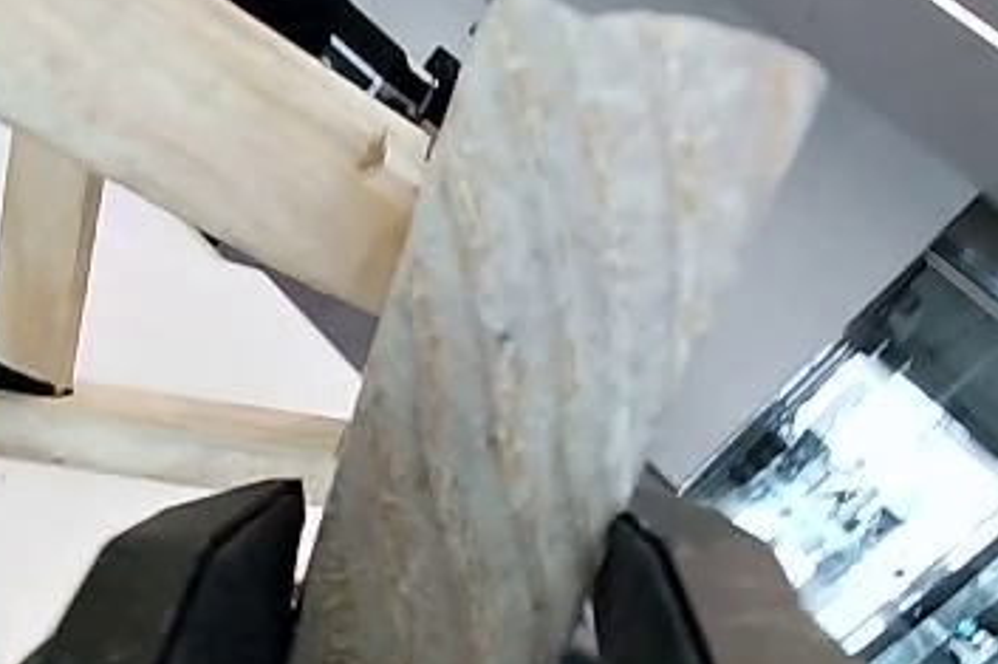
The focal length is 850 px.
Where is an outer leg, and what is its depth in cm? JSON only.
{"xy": [617, 145], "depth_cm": 8.0}
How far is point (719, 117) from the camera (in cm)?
8.1
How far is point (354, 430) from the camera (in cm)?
8.5
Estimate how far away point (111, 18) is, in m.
0.104
